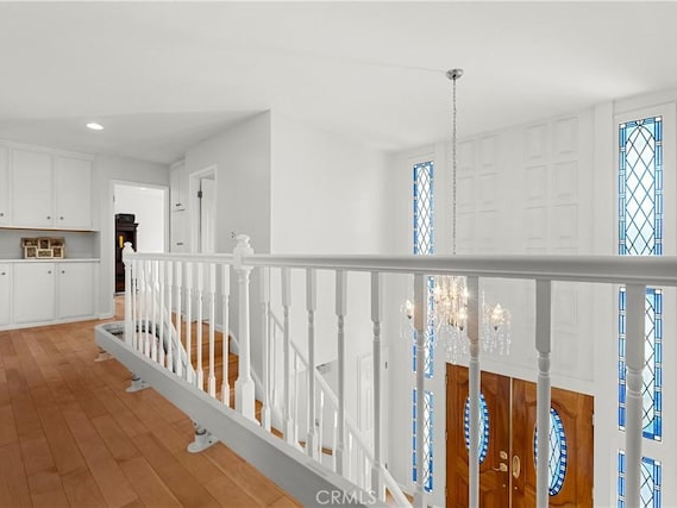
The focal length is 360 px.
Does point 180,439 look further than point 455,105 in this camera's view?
No

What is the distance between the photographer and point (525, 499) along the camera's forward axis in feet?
12.6

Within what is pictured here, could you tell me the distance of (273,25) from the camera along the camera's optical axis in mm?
2238

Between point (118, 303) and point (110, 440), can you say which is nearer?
point (110, 440)

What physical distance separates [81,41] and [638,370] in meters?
3.26

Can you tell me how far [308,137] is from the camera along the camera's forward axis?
400cm

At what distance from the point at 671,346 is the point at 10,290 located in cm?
705

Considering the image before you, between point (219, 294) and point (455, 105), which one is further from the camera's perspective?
point (219, 294)

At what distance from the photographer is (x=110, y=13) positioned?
208cm

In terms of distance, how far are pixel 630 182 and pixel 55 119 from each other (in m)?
5.74

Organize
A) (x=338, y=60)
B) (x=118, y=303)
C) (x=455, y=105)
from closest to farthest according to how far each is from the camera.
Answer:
1. (x=338, y=60)
2. (x=455, y=105)
3. (x=118, y=303)

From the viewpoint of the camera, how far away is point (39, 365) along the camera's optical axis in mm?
3010

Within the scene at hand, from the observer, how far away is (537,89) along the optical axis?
10.5ft

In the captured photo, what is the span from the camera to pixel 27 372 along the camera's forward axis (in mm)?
2836

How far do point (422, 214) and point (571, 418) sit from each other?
9.14 feet

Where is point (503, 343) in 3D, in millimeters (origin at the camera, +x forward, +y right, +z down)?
(4058, 1816, 983)

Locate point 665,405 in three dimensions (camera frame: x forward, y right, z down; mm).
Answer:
(3122, 2713, 1255)

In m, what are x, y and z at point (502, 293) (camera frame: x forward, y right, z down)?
(4.04, 1.80, 0.43)

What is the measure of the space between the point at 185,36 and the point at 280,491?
2.69 metres

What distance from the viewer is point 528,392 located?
3852mm

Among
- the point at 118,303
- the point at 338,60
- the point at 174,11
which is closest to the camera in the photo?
the point at 174,11

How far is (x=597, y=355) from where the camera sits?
11.3 feet

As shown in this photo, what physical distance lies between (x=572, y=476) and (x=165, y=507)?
3.83 m
